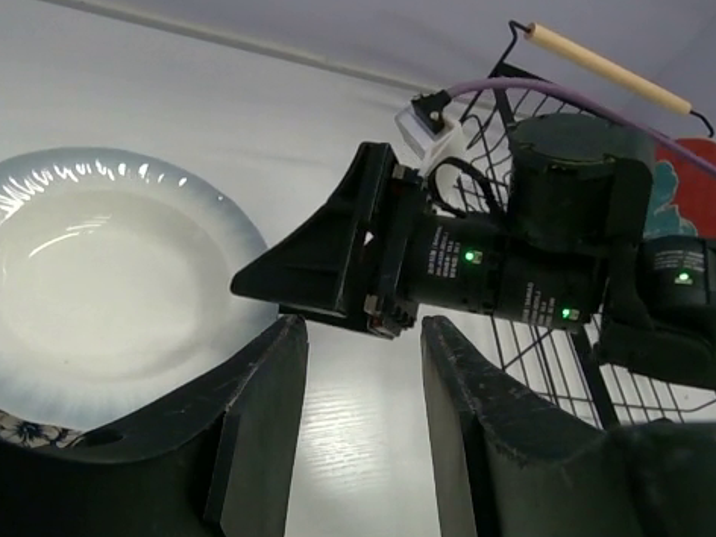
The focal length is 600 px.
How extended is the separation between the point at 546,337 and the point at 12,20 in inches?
23.59

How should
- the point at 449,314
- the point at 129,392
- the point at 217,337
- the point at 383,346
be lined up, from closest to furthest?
the point at 129,392
the point at 217,337
the point at 383,346
the point at 449,314

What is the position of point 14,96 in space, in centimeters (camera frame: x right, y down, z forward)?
(-28.1, -14.1, 49.3)

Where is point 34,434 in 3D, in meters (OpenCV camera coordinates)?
(-0.176, 0.091, 0.330)

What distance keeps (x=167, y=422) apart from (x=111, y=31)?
2.014ft

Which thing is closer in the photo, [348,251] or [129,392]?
[348,251]

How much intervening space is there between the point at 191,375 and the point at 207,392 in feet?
0.998

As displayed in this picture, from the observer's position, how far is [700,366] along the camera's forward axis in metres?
0.288

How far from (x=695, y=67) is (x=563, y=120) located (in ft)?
2.465

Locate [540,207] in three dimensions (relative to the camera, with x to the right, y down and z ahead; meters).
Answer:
(0.089, -0.030, 0.285)

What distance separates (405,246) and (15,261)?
0.250 m

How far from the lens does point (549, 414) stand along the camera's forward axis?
82 millimetres

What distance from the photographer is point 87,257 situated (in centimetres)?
40.8

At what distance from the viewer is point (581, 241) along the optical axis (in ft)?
0.957

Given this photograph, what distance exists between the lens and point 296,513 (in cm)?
39.9

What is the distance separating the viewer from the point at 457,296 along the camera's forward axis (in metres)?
0.329

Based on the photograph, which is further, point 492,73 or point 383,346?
point 492,73

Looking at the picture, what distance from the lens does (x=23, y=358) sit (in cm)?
35.3

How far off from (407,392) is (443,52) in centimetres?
51.4

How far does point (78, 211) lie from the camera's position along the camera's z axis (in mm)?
420

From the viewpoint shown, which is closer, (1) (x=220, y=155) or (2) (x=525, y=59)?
(1) (x=220, y=155)

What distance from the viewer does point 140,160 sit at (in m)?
0.427

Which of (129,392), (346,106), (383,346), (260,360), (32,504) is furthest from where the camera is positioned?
(346,106)
